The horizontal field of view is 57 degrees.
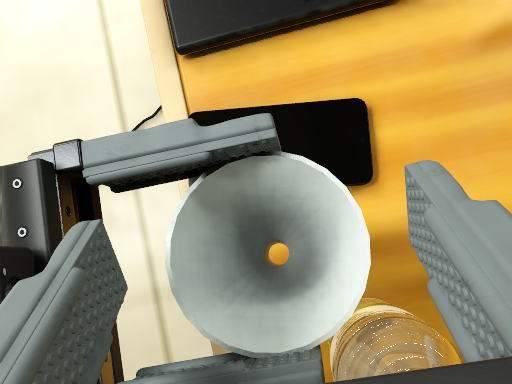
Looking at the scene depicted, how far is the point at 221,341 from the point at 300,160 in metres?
0.076

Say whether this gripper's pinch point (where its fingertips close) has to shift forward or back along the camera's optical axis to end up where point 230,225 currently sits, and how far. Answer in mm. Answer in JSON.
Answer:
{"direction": "forward", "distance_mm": 60}

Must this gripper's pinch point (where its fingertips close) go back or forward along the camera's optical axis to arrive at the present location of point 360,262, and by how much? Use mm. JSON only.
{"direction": "forward", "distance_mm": 28}

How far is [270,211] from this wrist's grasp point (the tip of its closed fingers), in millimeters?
64

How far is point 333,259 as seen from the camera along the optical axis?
197 millimetres

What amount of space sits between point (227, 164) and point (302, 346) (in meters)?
0.076

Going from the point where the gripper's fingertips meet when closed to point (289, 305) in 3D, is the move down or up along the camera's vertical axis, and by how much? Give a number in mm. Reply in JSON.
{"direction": "down", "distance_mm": 36}

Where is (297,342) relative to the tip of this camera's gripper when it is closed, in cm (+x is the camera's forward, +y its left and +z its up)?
(2.7, -1.5, -4.5)

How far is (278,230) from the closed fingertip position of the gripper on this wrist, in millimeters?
75

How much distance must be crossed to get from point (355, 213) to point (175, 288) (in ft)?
0.248

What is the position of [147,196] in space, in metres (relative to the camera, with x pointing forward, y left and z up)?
(1.212, 0.277, -0.011)

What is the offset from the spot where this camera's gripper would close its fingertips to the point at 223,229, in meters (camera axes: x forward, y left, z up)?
(0.057, 0.015, -0.004)

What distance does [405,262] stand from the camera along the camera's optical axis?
374 millimetres

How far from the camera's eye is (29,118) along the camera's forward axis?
1.279m

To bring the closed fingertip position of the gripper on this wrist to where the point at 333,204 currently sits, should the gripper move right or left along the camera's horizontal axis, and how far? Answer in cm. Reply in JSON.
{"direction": "right", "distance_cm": 3.1}

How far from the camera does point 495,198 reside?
0.373 m

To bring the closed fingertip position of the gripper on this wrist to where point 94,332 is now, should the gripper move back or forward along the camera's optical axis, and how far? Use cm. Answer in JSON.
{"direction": "back", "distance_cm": 2.2}

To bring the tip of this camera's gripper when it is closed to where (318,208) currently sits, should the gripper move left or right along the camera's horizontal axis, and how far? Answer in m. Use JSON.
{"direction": "right", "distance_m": 0.026}

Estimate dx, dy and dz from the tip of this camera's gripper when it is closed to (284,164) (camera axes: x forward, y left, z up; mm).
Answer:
(38, -11, 23)

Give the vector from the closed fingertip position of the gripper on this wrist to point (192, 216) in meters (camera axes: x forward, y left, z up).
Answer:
(0.042, 0.027, 0.002)
